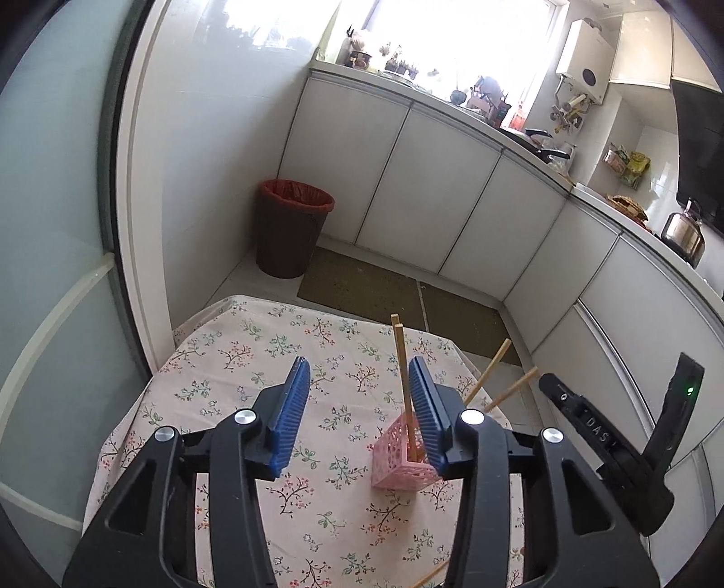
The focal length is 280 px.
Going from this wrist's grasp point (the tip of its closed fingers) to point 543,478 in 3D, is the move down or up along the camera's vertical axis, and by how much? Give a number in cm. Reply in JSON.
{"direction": "down", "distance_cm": 1.6}

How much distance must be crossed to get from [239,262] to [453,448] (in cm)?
103.2

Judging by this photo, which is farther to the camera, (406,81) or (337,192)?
(406,81)

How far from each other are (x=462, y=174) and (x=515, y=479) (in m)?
1.021

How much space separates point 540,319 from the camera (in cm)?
100.7

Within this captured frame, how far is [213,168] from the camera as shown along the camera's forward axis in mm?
521

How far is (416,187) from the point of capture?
1.023 meters

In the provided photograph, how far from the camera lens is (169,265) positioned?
48.4 cm

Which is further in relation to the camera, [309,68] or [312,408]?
[309,68]

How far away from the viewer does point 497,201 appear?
1.022 m

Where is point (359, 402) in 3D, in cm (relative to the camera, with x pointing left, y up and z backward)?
(0.4, -15.8, -39.6)

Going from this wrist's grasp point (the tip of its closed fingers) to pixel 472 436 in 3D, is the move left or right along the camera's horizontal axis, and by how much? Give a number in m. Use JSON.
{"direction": "right", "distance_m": 0.033}

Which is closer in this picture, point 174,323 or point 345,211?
point 174,323

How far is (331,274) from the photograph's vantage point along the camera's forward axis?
111.2cm

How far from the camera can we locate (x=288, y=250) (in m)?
0.921

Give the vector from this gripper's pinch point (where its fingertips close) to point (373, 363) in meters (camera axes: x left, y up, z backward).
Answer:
(-0.019, -0.078, -0.328)

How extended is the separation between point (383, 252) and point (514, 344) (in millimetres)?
764

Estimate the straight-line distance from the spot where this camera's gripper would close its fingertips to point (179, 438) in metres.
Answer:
0.087

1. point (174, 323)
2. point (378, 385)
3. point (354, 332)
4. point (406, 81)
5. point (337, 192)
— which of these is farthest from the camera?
point (406, 81)

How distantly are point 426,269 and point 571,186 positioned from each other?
0.808 metres

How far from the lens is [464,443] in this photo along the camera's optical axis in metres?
0.071

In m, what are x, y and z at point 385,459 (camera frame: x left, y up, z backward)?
(-0.028, -0.193, -0.289)

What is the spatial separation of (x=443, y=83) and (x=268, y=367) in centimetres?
167.3

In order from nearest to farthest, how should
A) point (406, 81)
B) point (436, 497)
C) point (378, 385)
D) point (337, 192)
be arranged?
point (436, 497)
point (378, 385)
point (337, 192)
point (406, 81)

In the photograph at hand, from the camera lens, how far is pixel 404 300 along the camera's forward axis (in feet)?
3.775

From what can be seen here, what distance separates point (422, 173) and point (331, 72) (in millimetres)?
532

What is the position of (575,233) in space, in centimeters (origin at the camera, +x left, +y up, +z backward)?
(-89.0, 26.4, -89.1)
